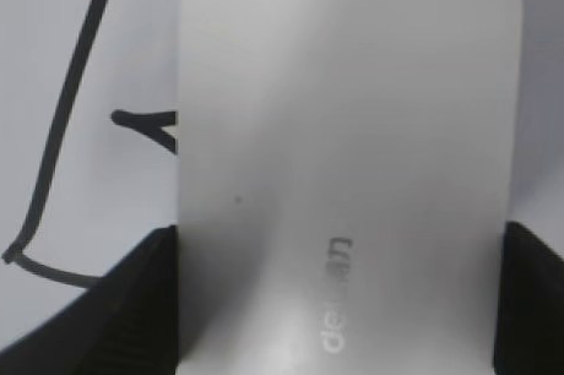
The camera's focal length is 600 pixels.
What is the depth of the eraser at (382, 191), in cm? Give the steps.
Real size ≈ 5.8 cm
Edge pixels: (179, 188), (508, 194)
Size in the image = √((508 − 179)² + (194 − 188)²) = 329 px
Distance = focal length × real size ÷ size in the image = 600 × 5.8 ÷ 329 = 10.6 cm
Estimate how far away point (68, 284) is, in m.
0.162
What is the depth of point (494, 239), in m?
0.110
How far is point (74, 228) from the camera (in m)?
0.160
